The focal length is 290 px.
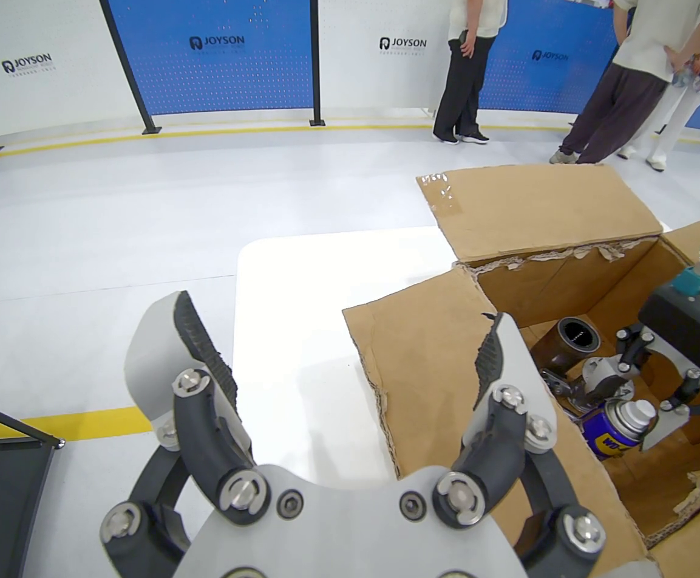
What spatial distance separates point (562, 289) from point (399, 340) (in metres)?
0.271

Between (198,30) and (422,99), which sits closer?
(198,30)

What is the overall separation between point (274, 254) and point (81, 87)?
309.6 cm

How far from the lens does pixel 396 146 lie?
2.502 m

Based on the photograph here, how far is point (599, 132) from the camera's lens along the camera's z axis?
1.968 m

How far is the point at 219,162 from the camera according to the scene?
2162mm

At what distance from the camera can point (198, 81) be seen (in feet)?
7.791

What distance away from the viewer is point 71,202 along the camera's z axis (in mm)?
1756

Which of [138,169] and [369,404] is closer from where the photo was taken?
[369,404]

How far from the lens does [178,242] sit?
1553 millimetres

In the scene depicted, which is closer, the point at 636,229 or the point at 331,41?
the point at 636,229

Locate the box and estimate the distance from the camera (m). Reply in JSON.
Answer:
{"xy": [408, 353], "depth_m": 0.240}

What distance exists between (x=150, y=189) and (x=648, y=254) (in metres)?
2.370

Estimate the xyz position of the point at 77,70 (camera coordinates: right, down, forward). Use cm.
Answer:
(-214.6, -172.9, 209.9)

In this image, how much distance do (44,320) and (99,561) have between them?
1.020m

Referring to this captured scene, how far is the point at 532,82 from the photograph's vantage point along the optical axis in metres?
2.769

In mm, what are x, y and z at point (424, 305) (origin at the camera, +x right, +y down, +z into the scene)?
(67, 15, 261)

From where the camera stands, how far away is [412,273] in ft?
1.614
